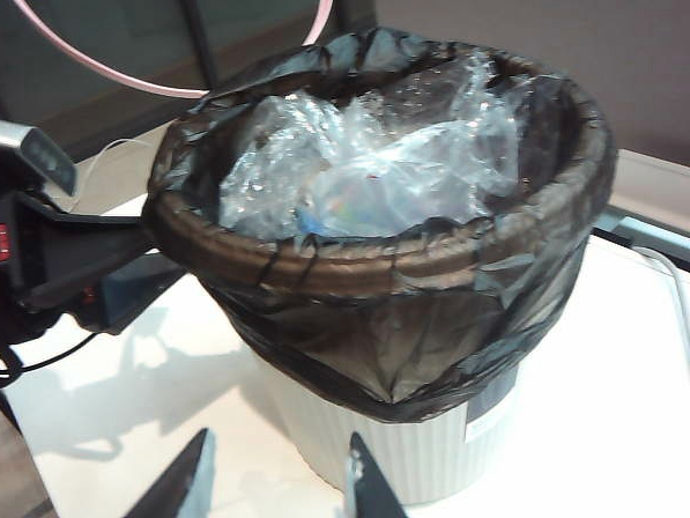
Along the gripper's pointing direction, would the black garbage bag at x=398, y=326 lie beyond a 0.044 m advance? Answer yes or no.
yes
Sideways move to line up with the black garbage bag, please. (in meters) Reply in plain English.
0.036 m to the right, more or less.
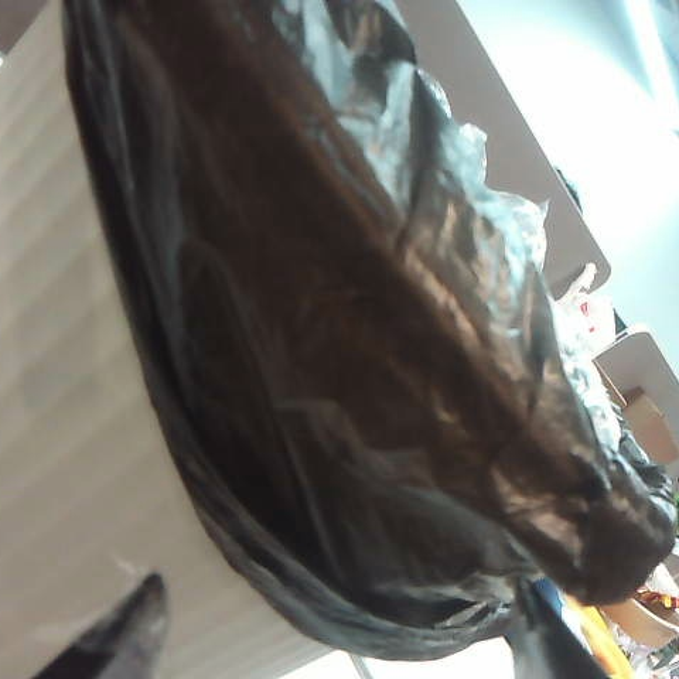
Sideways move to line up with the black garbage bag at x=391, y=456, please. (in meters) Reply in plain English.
0.008 m to the right, more or less.
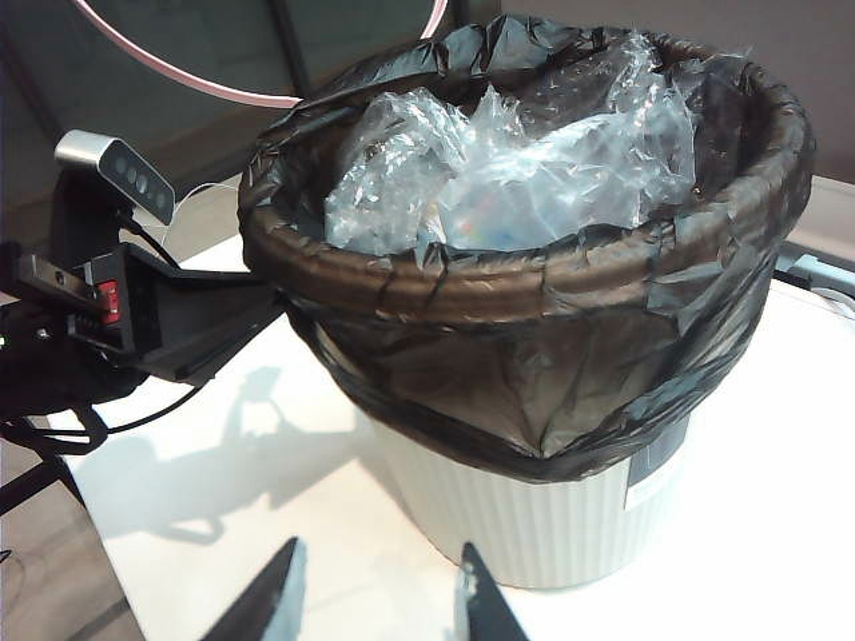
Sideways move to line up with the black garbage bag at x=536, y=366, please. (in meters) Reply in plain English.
0.041 m to the right, more or less.
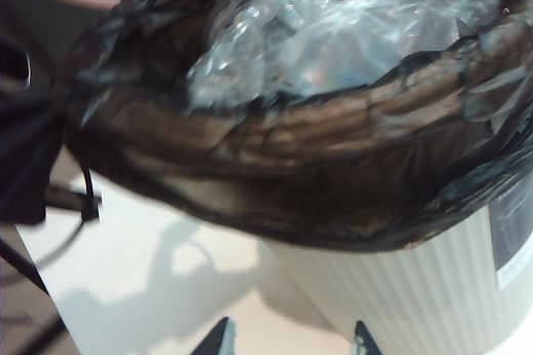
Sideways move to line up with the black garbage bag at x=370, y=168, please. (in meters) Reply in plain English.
0.021 m to the right, more or less.
